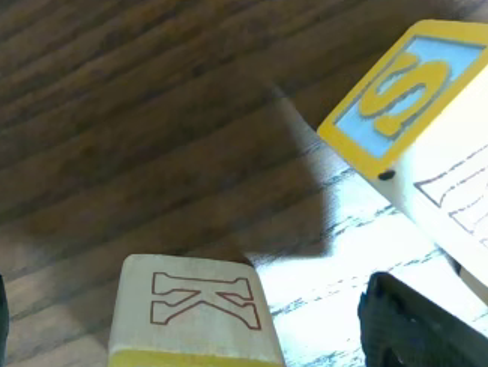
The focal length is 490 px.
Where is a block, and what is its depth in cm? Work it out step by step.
Pixel: (194, 343)
Edge pixels: (113, 326), (272, 326)
Apparent span = 272 − 113 = 159 px
True span ≈ 2.8 cm
Distance from the camera = focal length × true span / apparent span = 490 × 2.8 / 159 = 8.6 cm
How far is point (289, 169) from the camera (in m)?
0.102
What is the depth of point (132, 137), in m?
0.100
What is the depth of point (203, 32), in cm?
9.5
